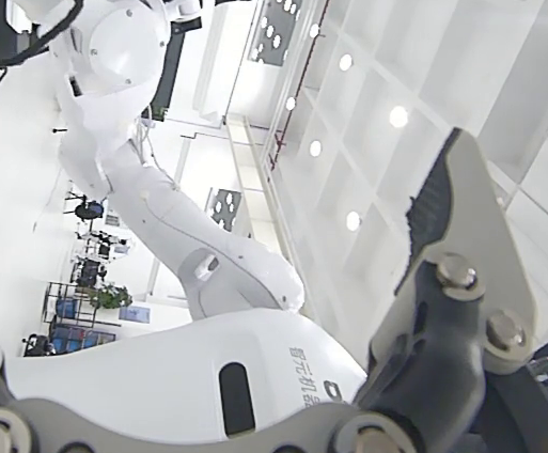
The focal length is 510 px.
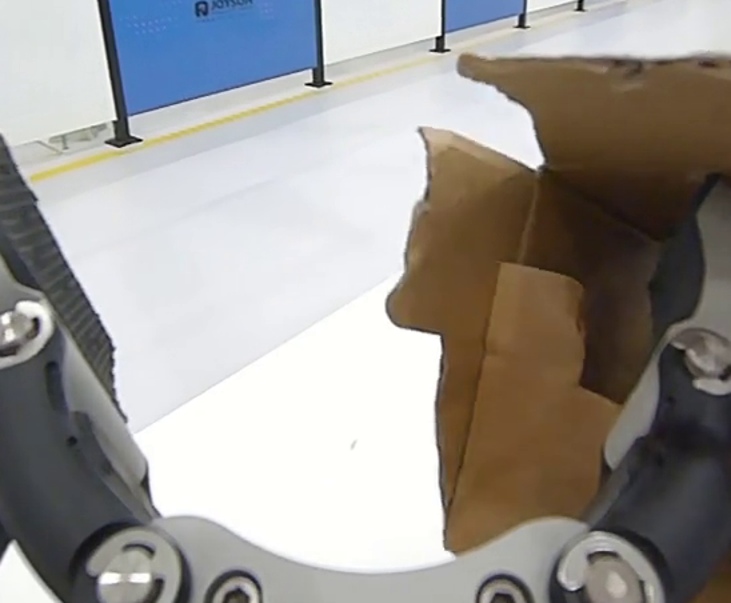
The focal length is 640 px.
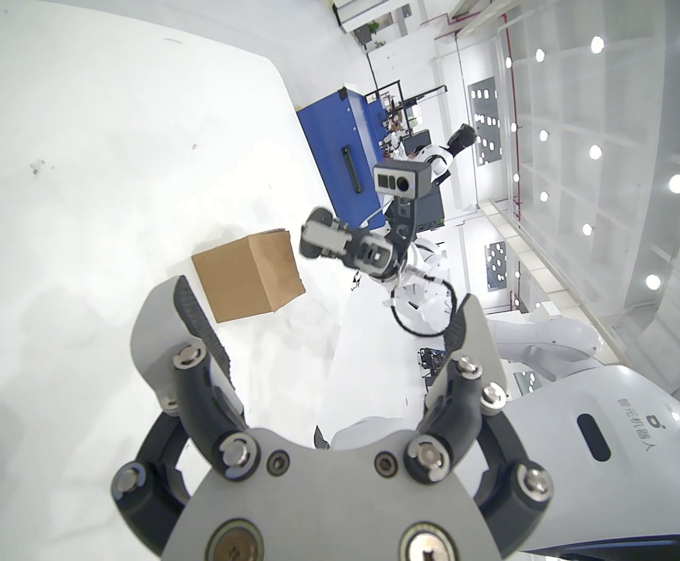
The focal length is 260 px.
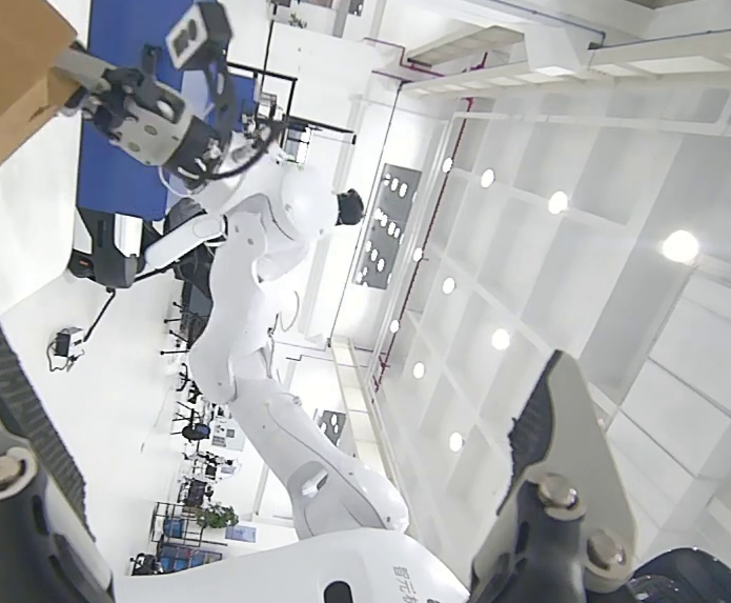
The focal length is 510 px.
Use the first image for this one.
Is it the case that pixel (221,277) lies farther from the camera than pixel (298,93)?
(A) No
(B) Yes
A
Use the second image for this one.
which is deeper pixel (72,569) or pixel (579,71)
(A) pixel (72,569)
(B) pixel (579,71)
B
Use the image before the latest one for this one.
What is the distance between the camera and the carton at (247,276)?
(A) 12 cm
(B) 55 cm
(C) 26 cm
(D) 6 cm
C
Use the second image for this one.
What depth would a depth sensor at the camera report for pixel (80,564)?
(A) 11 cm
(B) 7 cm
B
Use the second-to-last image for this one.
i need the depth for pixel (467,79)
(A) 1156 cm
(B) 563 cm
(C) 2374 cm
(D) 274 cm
B
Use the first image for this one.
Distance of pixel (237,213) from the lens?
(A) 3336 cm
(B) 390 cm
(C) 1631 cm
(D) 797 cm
D
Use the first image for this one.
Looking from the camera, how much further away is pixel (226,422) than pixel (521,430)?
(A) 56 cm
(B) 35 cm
B
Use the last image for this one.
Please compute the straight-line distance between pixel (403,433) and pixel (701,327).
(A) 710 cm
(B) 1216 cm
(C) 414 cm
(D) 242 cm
C
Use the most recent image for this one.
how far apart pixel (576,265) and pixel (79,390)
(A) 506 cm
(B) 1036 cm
A
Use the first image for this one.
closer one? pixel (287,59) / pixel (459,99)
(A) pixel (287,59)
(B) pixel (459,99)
B
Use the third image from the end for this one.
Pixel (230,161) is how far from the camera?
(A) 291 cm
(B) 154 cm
A
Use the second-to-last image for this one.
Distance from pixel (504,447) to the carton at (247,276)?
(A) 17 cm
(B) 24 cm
B
